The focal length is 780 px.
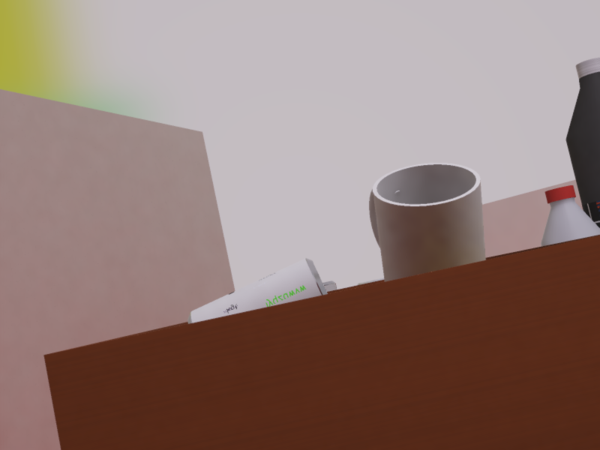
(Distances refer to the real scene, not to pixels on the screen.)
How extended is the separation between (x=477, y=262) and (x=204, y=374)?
173mm

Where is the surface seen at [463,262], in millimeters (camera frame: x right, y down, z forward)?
(119, 27, 565)

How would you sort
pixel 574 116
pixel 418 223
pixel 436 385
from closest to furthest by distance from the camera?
pixel 436 385 < pixel 418 223 < pixel 574 116

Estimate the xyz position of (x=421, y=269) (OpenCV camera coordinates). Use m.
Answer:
(0.088, 0.032, 0.565)

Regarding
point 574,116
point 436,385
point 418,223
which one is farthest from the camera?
point 574,116

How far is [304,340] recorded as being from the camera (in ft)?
1.492

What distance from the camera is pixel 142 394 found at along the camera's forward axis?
453 mm

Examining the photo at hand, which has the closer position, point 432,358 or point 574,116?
point 432,358

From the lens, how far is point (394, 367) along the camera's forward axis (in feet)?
1.485

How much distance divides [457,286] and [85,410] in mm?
229

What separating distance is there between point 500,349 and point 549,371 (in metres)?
0.031

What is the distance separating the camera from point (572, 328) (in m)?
0.453

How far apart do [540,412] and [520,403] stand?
0.041 feet

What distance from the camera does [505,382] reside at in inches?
17.76

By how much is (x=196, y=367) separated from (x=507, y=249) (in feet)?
3.412

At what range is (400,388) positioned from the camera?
452 mm

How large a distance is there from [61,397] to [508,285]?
0.269 metres

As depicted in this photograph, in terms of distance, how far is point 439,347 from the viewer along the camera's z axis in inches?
17.85

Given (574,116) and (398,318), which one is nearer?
(398,318)

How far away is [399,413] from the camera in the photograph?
0.450 meters

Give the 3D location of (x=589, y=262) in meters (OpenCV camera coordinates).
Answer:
(0.170, 0.022, 0.456)

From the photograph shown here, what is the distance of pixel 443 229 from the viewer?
549 mm
